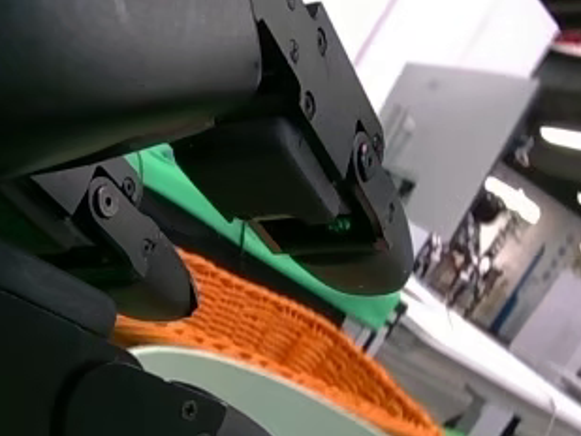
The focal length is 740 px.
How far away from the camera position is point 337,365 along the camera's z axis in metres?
0.54

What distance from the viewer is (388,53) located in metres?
2.35

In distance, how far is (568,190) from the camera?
601.2cm

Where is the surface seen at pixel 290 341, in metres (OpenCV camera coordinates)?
(0.000, 0.095, 0.559)

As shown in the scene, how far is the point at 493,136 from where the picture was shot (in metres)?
1.47

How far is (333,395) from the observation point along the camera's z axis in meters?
0.37

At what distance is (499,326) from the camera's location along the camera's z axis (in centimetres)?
568.5

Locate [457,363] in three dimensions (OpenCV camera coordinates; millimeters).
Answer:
(289, 253, 1255)

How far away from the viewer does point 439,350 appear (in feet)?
4.04

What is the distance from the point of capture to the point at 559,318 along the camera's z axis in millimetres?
5712

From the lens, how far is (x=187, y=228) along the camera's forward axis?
1014mm
